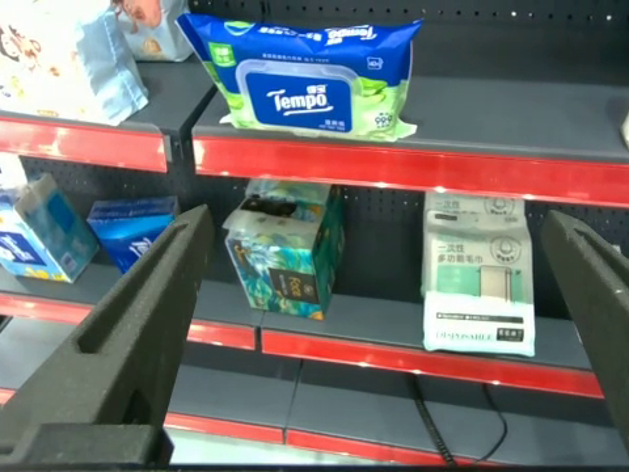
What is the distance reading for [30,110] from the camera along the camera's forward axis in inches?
17.99

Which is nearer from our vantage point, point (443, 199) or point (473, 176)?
point (473, 176)

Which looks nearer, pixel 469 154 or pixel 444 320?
pixel 469 154

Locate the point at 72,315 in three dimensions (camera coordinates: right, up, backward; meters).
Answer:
(-0.410, -0.136, -0.767)

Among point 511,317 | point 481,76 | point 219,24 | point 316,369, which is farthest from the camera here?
point 316,369

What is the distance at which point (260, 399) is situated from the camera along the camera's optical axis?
96.1cm

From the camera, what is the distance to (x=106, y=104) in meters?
0.436

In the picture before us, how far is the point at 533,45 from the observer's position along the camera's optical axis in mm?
518

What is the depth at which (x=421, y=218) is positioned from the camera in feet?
2.526

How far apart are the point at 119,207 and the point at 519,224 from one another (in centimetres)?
65.7

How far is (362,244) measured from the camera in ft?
2.606

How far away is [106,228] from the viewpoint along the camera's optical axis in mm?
715

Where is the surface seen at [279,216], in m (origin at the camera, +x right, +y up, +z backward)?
(-0.047, 0.026, -0.624)

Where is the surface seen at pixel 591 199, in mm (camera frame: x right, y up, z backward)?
(256, 33, -377)

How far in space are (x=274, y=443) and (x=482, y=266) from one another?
26.16 inches

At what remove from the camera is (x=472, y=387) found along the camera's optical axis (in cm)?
93.4

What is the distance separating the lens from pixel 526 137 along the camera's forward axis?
39.4cm

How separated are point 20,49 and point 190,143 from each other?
0.531ft

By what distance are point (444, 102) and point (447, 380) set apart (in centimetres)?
70.7

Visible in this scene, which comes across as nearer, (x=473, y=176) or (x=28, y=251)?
(x=473, y=176)

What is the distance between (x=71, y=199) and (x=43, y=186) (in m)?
0.151

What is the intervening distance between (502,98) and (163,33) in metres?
0.386

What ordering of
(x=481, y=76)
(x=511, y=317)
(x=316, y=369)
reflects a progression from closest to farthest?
1. (x=481, y=76)
2. (x=511, y=317)
3. (x=316, y=369)
